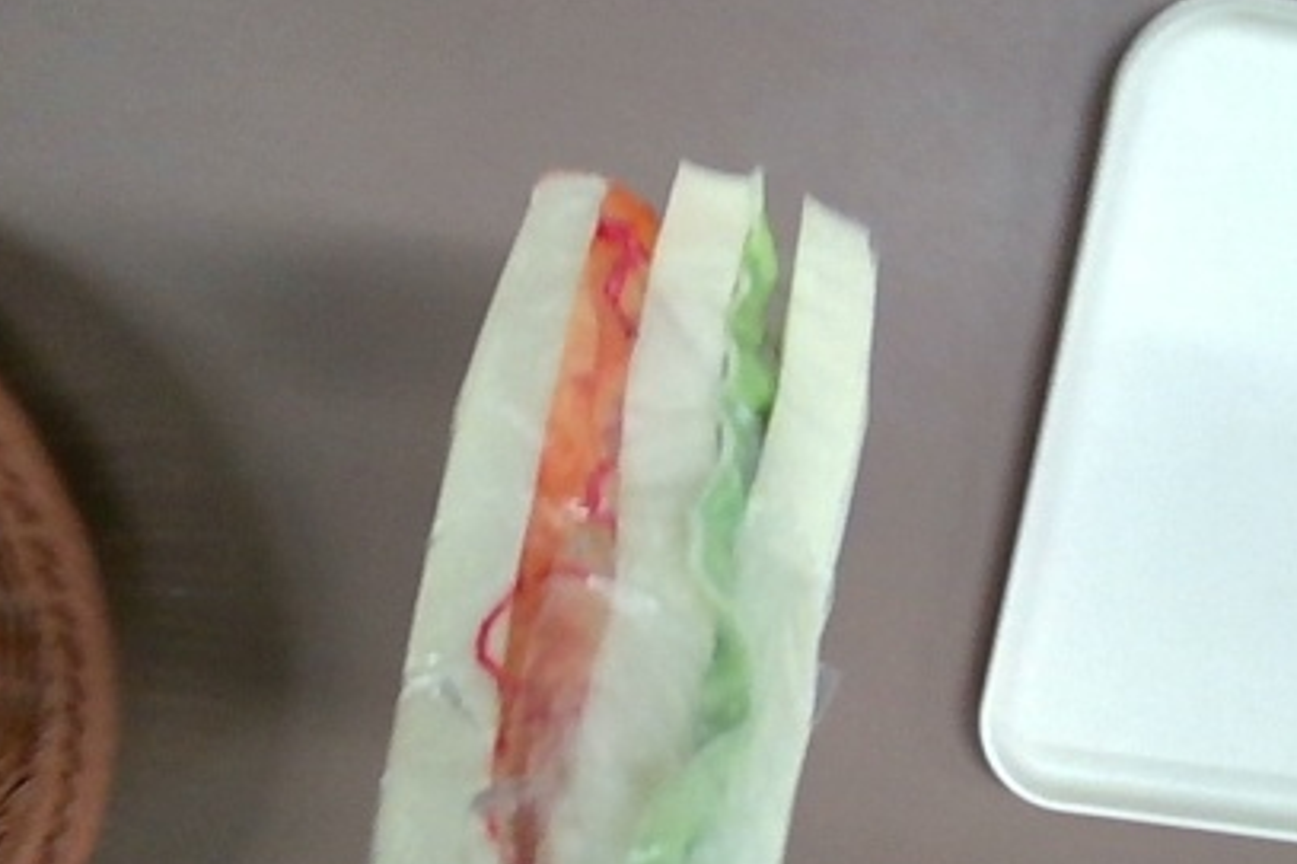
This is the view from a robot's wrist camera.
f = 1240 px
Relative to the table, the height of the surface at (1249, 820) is 0.000 meters.
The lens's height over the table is 0.396 meters.
